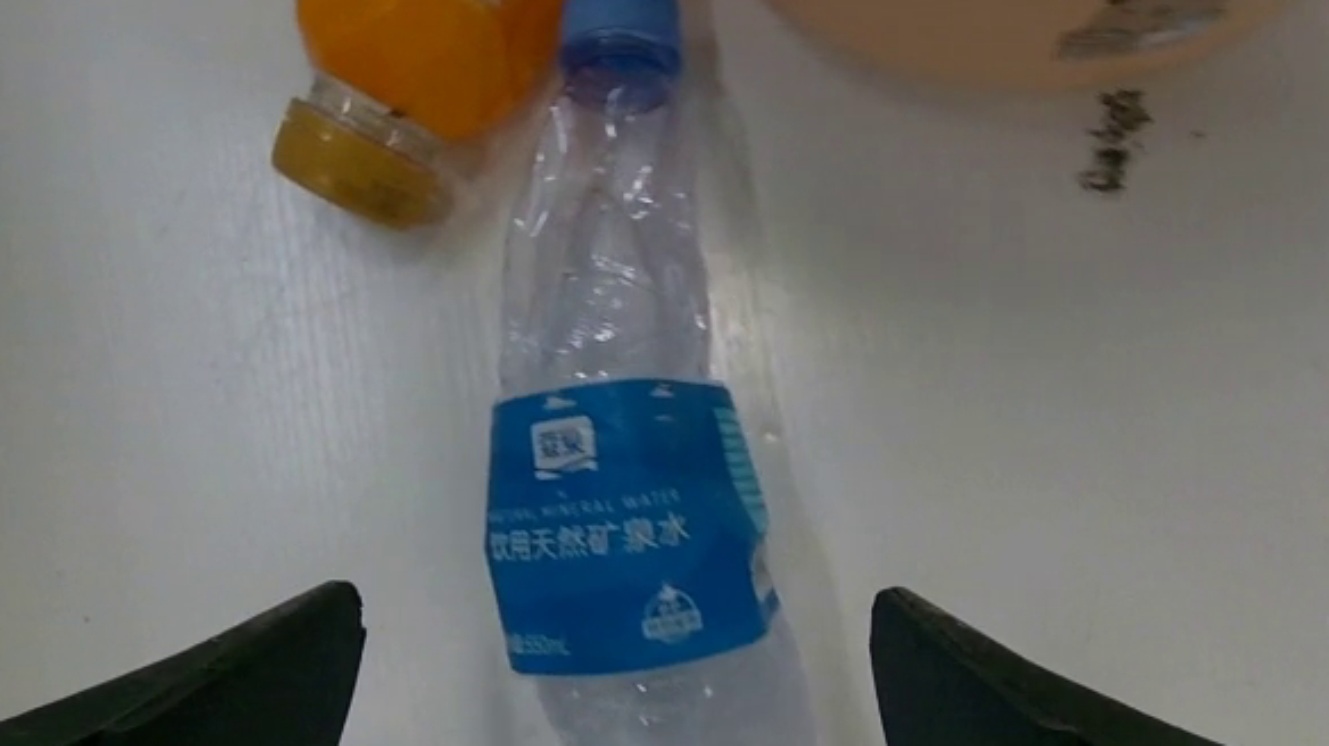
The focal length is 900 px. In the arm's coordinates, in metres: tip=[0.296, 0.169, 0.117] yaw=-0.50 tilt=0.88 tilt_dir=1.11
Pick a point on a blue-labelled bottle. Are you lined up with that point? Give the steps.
Blue-labelled bottle: pixel (649, 633)
Going straight down, the gripper lands at: (630, 582)
Gap right in the image ≈ 0.005 m
Gap up in the image ≈ -0.011 m
Image right, in the arm's axes = (cos(yaw), sin(yaw)) = (cos(-0.50), sin(-0.50)) = (0.878, -0.479)
Image up, in the arm's axes = (-sin(yaw), cos(yaw)) = (0.479, 0.878)
Move = gap right × image right + gap up × image up = 0.005 × (0.878, -0.479) + (-0.011) × (0.479, 0.878) = (-0.001, -0.012) m
Target = tip + move = (0.296, 0.169) + (-0.001, -0.012) = (0.295, 0.157) m
Length of the move = √((-0.001)² + (-0.012)²) = 0.012 m
Lined up (within 0.02 m)? 0.012 < 0.02, so yes
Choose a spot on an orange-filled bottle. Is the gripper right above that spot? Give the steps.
Orange-filled bottle: pixel (426, 42)
Going straight down, the gripper lands at: (630, 582)
Gap right in the image ≈ -0.050 m
Gap up in the image ≈ 0.127 m
Image right, in the arm's axes = (cos(yaw), sin(yaw)) = (cos(-0.50), sin(-0.50)) = (0.878, -0.479)
Image up, in the arm's axes = (-sin(yaw), cos(yaw)) = (0.479, 0.878)
Move = gap right × image right + gap up × image up = -0.050 × (0.878, -0.479) + 0.127 × (0.479, 0.878) = (0.017, 0.135) m
Target = tip + move = (0.296, 0.169) + (0.017, 0.135) = (0.313, 0.304) m
Length of the move = √(0.017² + 0.135²) = 0.136 m
Lined up (within 0.02 m)? 0.136 ≥ 0.02, so no
